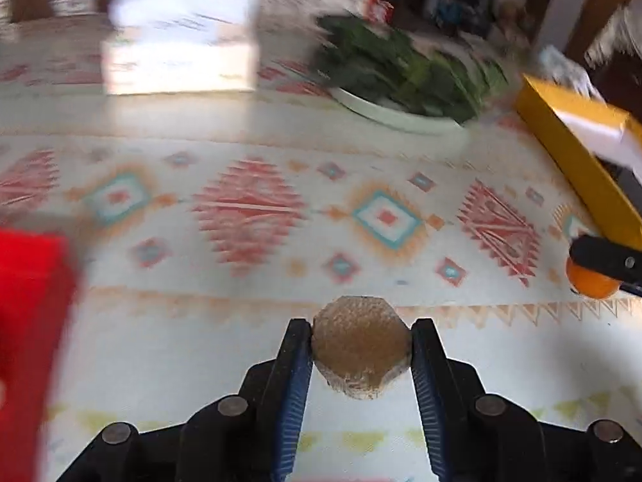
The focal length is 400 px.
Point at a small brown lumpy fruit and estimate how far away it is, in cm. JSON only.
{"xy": [361, 348], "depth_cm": 11.6}
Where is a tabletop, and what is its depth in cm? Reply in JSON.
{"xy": [234, 308], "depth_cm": 19.7}
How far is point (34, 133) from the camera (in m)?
0.250
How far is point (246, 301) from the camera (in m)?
0.201
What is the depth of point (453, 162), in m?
0.344
